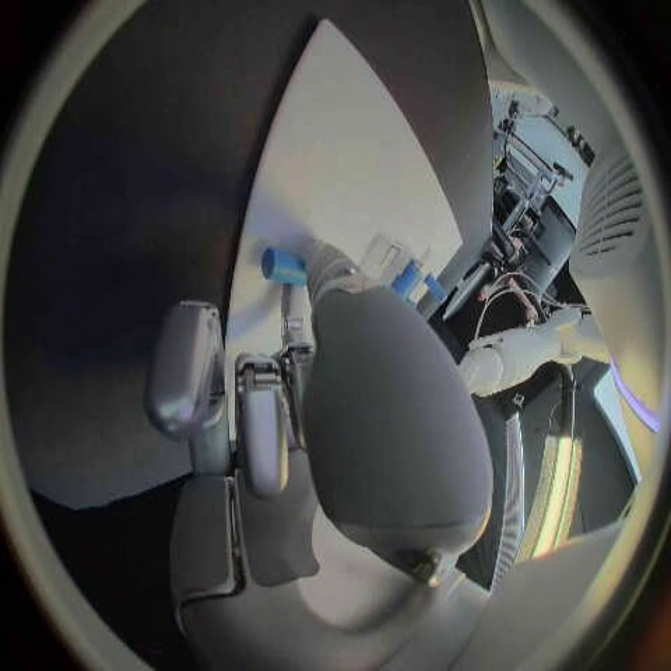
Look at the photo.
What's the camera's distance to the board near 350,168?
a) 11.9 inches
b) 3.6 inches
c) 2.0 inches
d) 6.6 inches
b
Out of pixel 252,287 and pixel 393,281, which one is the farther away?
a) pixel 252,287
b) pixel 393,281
b
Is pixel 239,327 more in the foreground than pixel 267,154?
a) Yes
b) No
b
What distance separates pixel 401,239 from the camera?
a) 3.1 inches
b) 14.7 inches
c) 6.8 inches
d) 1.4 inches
c
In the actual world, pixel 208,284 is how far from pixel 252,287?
1.0 inches.
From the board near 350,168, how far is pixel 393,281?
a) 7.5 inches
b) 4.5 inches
b
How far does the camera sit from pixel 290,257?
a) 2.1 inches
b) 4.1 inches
b
